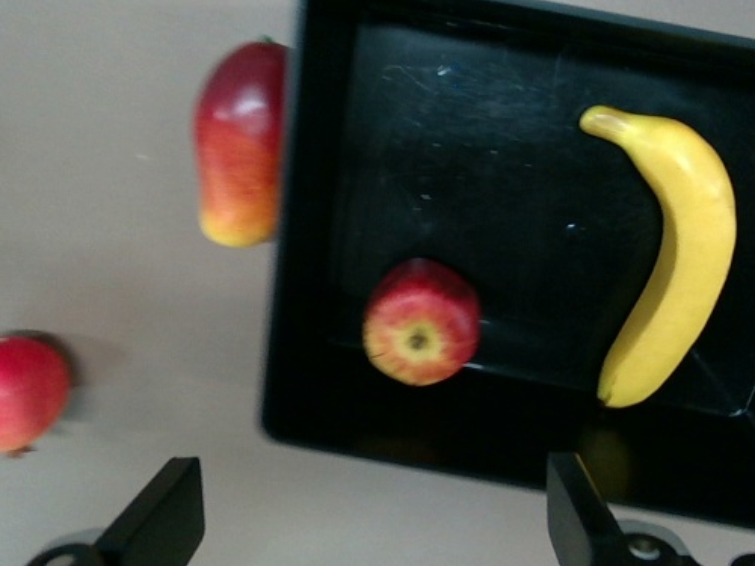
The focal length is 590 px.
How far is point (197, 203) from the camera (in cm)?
38.2
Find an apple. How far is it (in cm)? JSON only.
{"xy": [420, 322], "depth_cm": 32.8}
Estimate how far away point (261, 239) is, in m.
0.346
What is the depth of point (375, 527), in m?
0.459
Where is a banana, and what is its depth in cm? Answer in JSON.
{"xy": [671, 254], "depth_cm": 34.2}
